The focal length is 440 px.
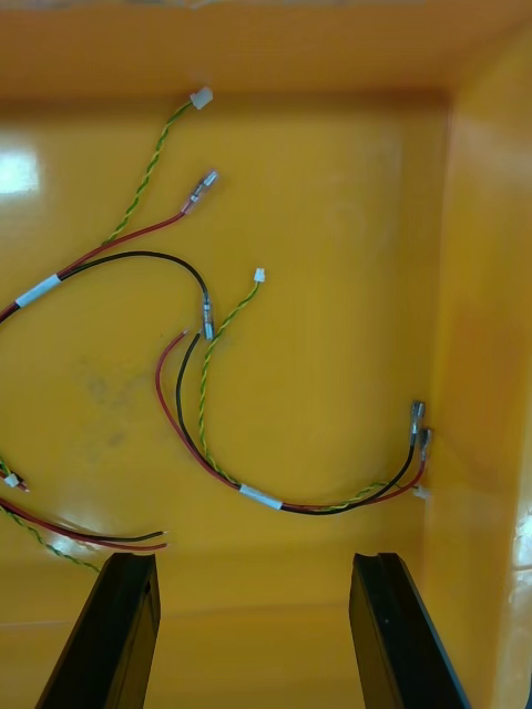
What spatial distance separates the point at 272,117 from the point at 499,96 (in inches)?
3.48

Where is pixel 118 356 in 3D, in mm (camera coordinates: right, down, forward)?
(-66, 1, 210)

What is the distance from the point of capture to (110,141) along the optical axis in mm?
187

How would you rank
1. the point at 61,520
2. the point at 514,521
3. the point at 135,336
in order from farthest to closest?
the point at 61,520, the point at 135,336, the point at 514,521

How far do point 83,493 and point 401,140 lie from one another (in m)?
0.231

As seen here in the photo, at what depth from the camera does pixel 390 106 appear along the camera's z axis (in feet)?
0.624

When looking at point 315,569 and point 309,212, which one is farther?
point 315,569

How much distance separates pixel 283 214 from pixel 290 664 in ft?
0.740

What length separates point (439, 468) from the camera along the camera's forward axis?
22.3 centimetres

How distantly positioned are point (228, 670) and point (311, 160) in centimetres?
25.4

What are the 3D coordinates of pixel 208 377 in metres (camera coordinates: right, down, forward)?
(-0.023, 0.011, 0.214)

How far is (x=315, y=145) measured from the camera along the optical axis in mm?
192

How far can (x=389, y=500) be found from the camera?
0.236m

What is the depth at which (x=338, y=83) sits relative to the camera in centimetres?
18.2

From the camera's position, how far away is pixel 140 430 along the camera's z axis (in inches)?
8.63

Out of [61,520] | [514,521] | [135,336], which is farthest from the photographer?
[61,520]

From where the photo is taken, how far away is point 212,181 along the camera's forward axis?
188 mm

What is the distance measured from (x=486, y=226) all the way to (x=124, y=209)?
0.153 metres

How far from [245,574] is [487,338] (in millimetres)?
176

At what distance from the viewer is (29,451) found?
219 mm

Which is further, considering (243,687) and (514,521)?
(243,687)

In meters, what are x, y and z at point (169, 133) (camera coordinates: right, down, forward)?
(-0.038, -0.095, 0.187)

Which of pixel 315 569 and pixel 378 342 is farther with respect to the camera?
pixel 315 569
